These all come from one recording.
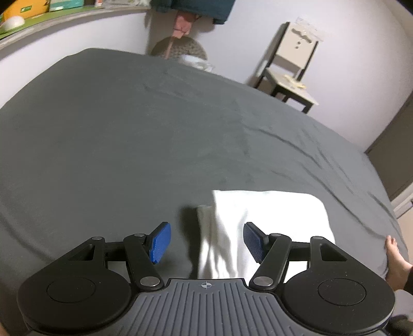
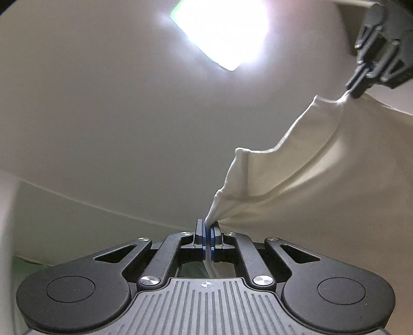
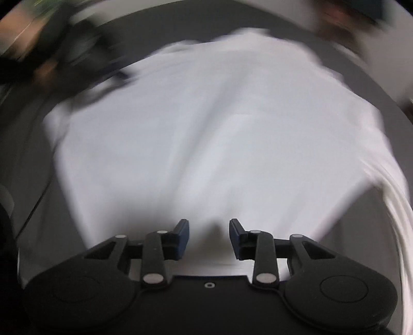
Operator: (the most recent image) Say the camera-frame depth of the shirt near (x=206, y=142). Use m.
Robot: 0.252 m
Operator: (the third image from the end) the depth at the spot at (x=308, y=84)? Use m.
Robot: 1.593 m
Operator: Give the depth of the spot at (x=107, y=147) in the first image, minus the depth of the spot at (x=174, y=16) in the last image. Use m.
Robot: -0.273 m
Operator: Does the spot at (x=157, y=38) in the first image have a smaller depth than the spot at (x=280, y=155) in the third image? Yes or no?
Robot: no
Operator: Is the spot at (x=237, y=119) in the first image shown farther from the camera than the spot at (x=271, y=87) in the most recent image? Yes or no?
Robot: yes
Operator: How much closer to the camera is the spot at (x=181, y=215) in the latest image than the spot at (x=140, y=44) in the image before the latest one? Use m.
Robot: 0.348 m
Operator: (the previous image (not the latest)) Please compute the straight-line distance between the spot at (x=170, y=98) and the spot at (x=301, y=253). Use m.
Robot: 0.732 m
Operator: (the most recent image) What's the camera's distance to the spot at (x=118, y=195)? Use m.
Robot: 0.217 m
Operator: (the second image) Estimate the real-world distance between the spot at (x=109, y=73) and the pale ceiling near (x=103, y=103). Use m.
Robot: 0.112 m
